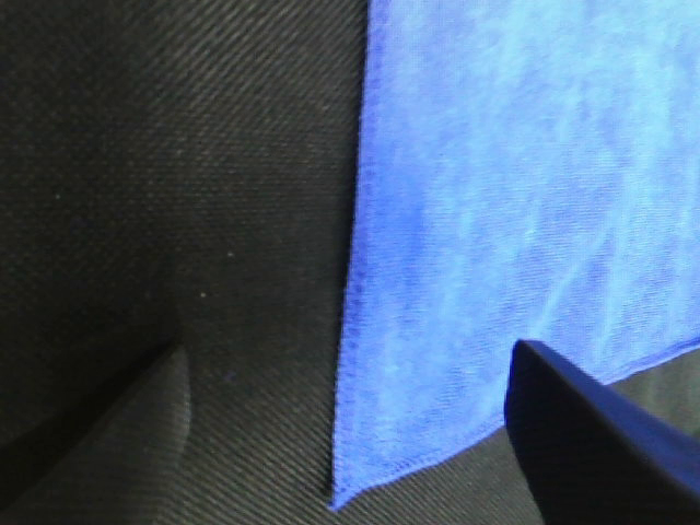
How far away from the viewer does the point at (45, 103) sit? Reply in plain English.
Looks like 99 millimetres.

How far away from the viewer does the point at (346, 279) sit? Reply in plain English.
Looks like 149 millimetres.

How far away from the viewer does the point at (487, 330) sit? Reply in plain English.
Looks like 188 millimetres.

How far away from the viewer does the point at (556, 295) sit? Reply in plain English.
Looks like 210 millimetres.

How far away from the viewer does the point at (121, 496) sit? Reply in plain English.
Looks like 88 millimetres.

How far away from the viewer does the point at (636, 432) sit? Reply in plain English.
Looks like 81 millimetres.

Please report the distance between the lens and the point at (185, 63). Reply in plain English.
Approximately 111 millimetres.

